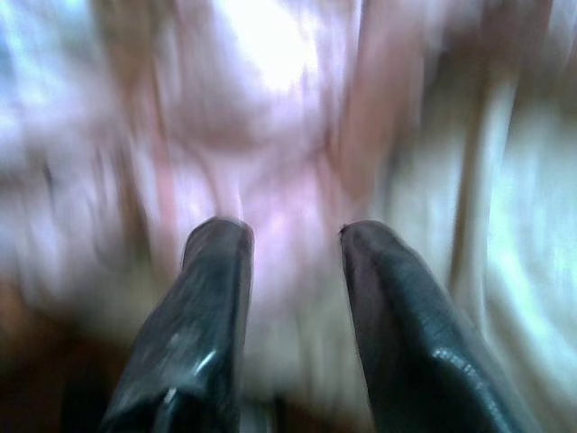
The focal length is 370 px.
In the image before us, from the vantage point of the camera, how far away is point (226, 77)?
0.223m

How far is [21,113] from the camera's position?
0.776ft

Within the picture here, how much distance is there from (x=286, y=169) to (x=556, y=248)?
0.206 m

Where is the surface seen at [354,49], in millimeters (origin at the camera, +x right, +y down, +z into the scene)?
(48, -112, 244)

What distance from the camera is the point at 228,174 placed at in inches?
9.50

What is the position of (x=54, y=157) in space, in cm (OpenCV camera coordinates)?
(-15.6, -3.7, 24.3)

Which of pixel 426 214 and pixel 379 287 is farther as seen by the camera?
pixel 426 214

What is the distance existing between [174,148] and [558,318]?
29.0cm

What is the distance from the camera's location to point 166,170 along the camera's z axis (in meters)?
0.233

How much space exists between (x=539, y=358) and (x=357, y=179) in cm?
18.3

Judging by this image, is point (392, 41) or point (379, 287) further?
point (392, 41)

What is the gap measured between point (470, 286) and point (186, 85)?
0.768 ft

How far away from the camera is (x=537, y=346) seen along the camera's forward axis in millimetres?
253

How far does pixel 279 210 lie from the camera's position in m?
0.250

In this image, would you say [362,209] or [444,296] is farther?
[362,209]

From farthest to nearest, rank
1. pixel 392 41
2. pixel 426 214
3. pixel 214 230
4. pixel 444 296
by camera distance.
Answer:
pixel 426 214 > pixel 392 41 > pixel 214 230 > pixel 444 296

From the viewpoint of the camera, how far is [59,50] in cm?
24.1

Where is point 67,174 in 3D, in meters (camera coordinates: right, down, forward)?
(-0.149, -0.026, 0.246)

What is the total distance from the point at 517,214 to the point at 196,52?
9.89 inches

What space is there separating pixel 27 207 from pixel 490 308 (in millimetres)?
328

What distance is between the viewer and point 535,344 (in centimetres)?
25.3

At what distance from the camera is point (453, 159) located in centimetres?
27.0

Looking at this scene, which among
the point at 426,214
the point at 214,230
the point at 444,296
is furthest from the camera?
the point at 426,214
